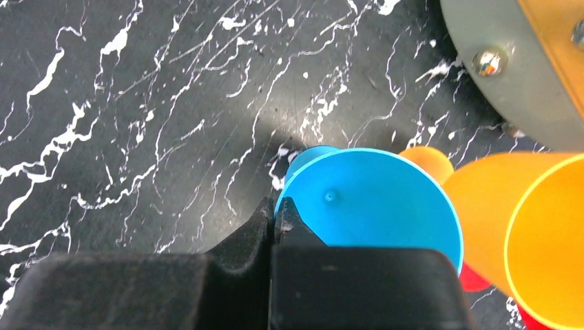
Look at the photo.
[request] What depth would a depth sensor at the camera report for the spot at x=131, y=139 in mm? Answer in a sentence.
[reply] Relative to the camera, the spot at x=131, y=139 sits at a depth of 271 millimeters.
[request] Find the depth of the spot at x=361, y=34. Give it in mm. Answer in a sentence.
[reply] The camera sees the spot at x=361, y=34 at a depth of 277 millimeters.
[request] Give the depth of the spot at x=101, y=234 relative to the camera. Give it in mm. Answer in a sentence.
[reply] Judging by eye, the spot at x=101, y=234 is 278 millimeters from the camera.
[request] Let me know the depth of the spot at x=264, y=64. Give it in mm. Answer in a sentence.
[reply] The spot at x=264, y=64 appears at a camera distance of 273 millimeters.
